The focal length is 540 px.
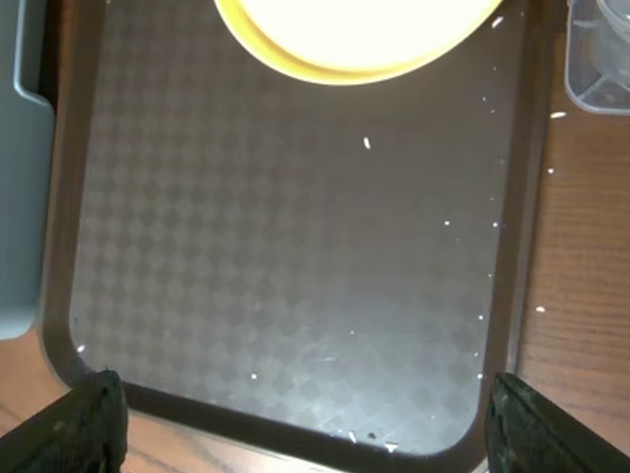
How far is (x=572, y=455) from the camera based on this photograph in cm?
7.2

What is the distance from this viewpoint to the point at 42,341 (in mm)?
368

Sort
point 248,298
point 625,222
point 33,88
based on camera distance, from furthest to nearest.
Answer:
point 33,88
point 248,298
point 625,222

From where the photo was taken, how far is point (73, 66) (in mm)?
366

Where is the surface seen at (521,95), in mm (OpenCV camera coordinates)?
(106, -73, 277)

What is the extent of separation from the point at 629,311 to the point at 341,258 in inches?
5.74

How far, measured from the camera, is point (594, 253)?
268 mm

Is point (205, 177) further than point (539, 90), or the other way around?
point (205, 177)

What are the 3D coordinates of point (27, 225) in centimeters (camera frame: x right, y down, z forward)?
(-20.0, -0.7, 36.5)

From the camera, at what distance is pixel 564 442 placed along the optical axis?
0.244 feet

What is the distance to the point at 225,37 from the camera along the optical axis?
0.332 metres

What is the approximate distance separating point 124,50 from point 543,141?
270 millimetres

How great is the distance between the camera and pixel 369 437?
0.301 metres

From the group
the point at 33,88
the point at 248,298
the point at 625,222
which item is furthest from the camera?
the point at 33,88

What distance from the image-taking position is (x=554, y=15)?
0.891 feet

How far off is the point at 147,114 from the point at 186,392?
0.182 metres

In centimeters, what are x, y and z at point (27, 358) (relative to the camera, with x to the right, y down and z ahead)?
(-20.9, 8.8, 38.4)

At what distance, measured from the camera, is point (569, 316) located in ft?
0.889

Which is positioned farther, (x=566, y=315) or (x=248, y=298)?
(x=248, y=298)

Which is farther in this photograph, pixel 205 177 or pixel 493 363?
pixel 205 177

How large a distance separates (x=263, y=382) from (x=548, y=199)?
0.189 meters

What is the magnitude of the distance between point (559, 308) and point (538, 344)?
2.1 centimetres

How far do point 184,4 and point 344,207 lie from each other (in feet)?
0.565
